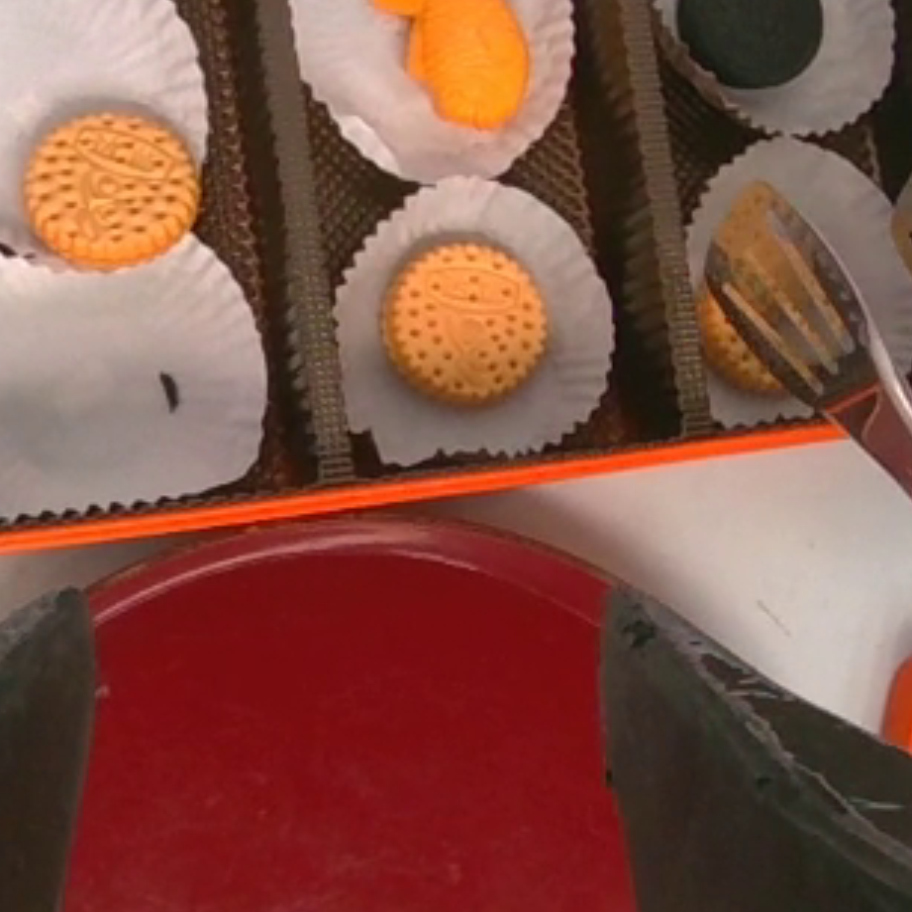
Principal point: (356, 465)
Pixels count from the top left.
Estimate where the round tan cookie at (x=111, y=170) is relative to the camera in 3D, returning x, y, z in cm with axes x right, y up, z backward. (-6.8, 8.1, -35.2)
